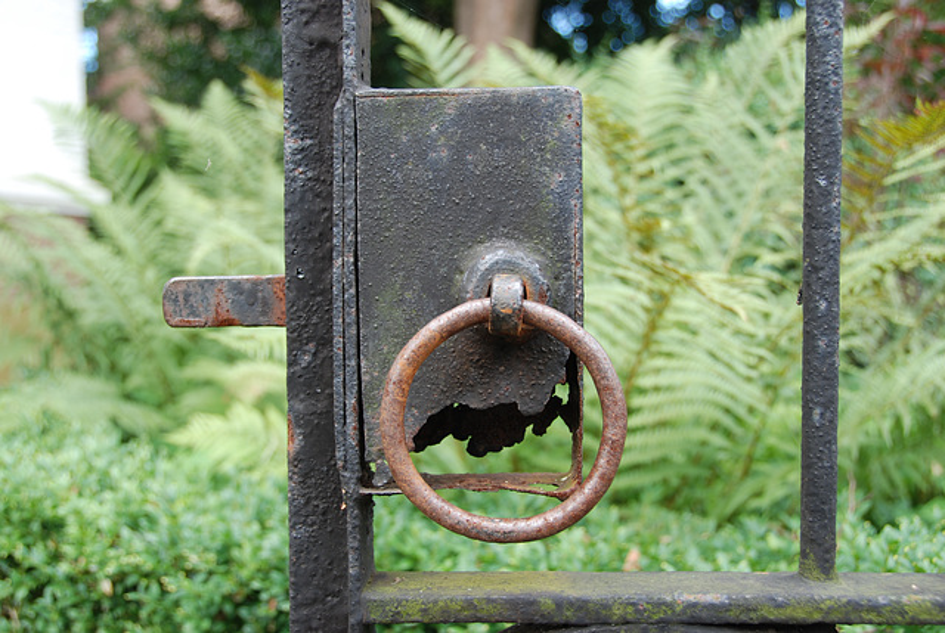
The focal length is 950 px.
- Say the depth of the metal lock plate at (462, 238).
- 345 mm
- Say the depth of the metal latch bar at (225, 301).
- 370 mm
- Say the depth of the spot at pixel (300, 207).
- 368 mm
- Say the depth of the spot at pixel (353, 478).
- 348 mm
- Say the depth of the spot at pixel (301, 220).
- 369 mm
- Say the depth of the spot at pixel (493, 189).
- 343 mm
